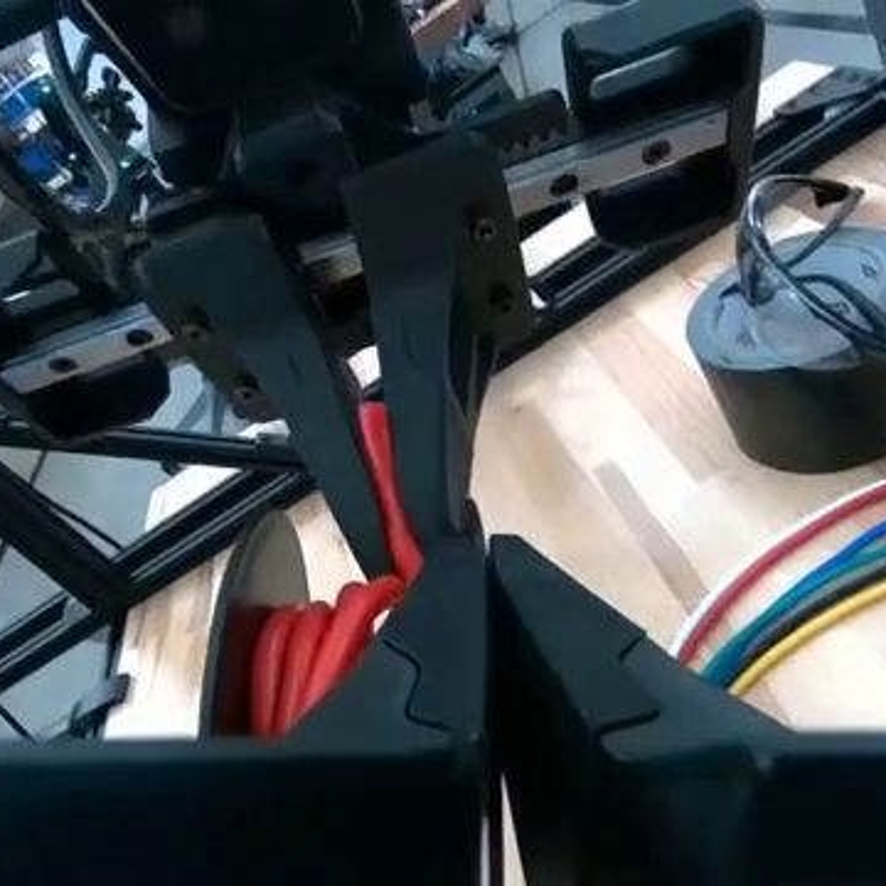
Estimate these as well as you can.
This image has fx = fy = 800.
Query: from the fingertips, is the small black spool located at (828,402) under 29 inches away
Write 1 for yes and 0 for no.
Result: 1
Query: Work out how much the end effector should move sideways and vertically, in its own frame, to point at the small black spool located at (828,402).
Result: 7.2 inches to the right; 2.2 inches down
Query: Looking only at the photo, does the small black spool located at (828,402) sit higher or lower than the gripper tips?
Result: higher
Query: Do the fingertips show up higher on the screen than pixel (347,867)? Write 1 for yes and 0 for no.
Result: 1
